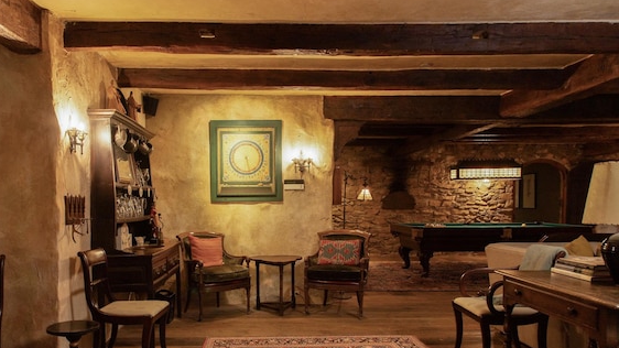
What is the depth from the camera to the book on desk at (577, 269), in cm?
280.1
